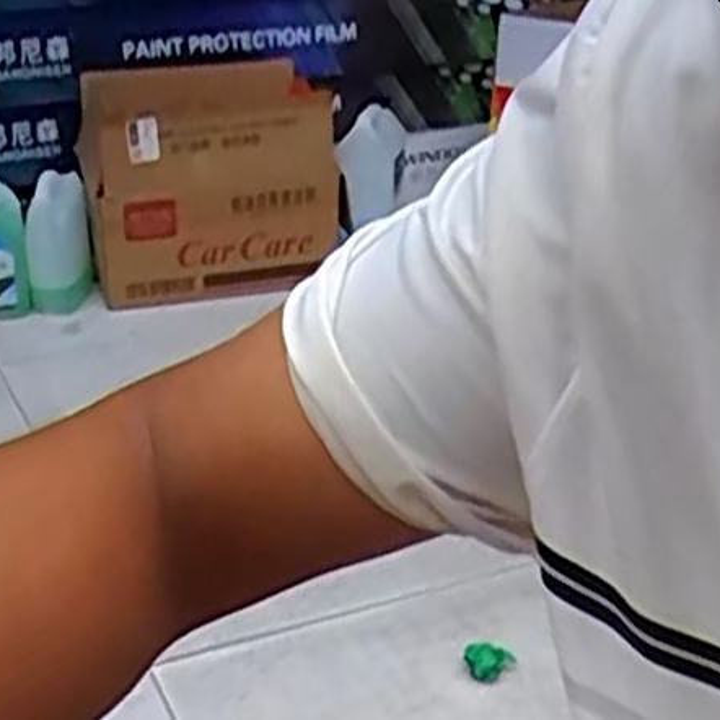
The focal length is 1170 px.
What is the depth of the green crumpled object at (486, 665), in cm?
113.6
